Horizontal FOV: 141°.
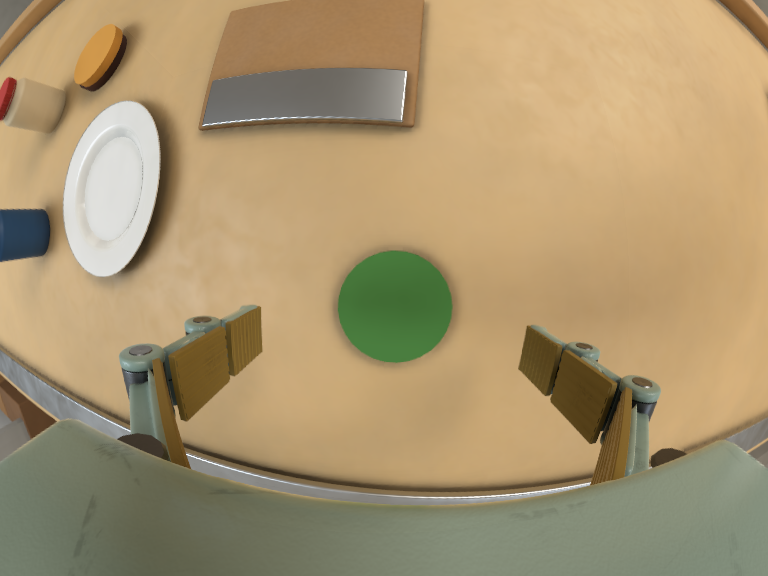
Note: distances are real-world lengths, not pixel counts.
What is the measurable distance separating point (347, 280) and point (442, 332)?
0.310 feet

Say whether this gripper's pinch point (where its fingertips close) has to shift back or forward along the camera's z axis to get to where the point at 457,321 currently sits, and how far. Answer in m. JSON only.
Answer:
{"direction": "forward", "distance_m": 0.080}

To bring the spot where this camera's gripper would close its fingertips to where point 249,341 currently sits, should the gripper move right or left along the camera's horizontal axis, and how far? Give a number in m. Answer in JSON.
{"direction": "left", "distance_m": 0.088}

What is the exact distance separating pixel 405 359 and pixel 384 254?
0.313 ft

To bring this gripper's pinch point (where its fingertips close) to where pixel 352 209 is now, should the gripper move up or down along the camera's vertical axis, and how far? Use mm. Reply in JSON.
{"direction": "up", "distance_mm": 103}

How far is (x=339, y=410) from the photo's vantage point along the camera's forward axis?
0.30 m

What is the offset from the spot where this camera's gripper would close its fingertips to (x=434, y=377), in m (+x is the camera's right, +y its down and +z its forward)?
(0.042, 0.051, 0.090)

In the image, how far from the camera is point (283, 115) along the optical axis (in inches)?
9.53

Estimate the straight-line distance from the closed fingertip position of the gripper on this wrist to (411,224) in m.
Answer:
0.11

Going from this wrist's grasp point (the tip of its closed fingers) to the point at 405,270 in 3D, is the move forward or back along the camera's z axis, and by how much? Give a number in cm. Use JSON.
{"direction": "forward", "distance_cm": 6.6}

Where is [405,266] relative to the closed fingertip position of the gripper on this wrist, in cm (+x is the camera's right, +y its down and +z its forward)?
(1.2, -5.2, 6.5)

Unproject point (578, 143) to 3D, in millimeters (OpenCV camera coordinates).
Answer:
(192, -143, 244)

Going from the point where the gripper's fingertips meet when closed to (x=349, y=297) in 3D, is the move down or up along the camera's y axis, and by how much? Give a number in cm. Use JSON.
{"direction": "up", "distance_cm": 2.6}

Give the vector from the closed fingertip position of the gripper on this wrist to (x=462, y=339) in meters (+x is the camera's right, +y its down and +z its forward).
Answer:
(0.066, 0.014, 0.083)

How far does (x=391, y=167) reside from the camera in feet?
0.85

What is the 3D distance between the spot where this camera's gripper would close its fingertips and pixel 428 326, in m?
0.08

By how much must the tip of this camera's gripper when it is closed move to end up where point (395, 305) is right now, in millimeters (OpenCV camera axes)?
(3, -19, 71)

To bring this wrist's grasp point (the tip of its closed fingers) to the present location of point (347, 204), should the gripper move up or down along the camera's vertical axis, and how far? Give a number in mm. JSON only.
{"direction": "up", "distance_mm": 107}

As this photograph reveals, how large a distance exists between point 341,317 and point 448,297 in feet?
0.31

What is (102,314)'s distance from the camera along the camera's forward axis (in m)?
0.30
